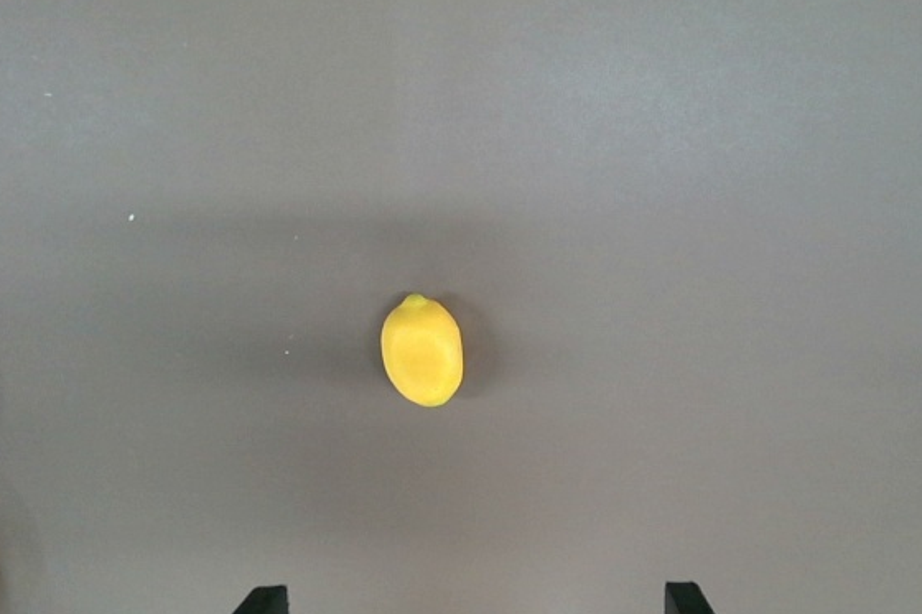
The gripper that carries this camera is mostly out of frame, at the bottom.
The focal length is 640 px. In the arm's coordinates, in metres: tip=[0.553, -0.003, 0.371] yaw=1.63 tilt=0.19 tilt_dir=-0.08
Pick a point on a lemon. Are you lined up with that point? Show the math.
Lemon: at (422, 348)
Where the gripper would land: (513, 298)
Offset right in the picture ≈ -0.069 m
Offset up in the picture ≈ -0.029 m
Picture right, in the arm's axes = (cos(yaw), sin(yaw)) = (cos(1.63), sin(1.63)) = (-0.059, 0.998)
Picture up, in the arm's axes = (-sin(yaw), cos(yaw)) = (-0.998, -0.059)
Move = offset right × picture right + offset up × picture up = -0.069 × (-0.059, 0.998) + (-0.029) × (-0.998, -0.059) = (0.033, -0.067) m
Target = tip + move = (0.553, -0.003) + (0.033, -0.067) = (0.586, -0.070) m
Length of the move = √(0.033² + (-0.067)²) = 0.075 m
Lined up (within 0.02 m)? 0.075 ≥ 0.02, so no
